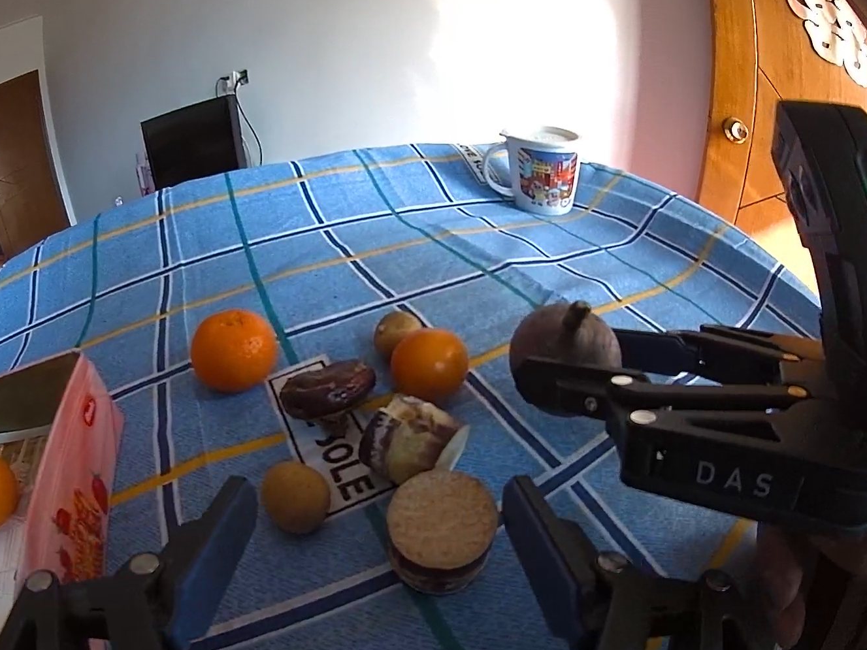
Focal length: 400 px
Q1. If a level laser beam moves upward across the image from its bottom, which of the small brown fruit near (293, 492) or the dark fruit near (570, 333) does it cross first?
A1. the small brown fruit

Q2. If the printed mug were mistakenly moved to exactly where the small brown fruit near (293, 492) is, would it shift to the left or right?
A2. left

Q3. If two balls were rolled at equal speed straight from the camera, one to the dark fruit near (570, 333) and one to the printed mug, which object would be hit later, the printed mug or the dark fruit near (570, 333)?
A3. the printed mug

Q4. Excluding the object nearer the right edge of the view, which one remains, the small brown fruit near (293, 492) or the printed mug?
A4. the small brown fruit

